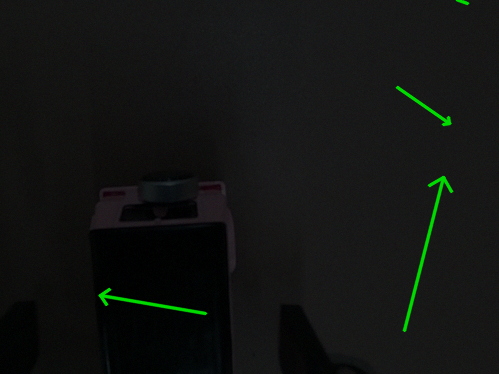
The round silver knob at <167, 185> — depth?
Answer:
around 0.139 m
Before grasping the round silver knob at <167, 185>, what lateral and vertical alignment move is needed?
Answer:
right by 0.003 m and up by 0.054 m
